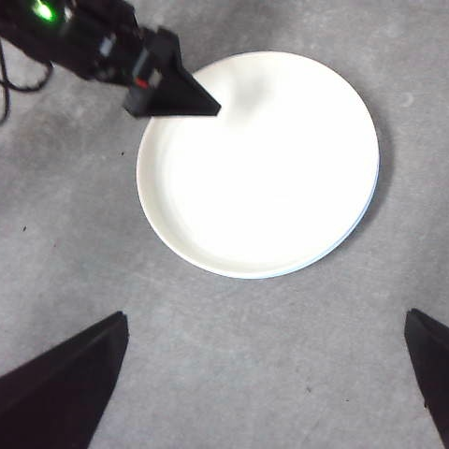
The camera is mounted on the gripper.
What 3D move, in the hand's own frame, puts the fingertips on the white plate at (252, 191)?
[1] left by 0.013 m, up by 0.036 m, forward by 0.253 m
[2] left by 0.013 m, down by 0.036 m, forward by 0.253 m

2

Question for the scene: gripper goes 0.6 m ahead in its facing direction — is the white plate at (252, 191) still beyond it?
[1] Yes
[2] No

2

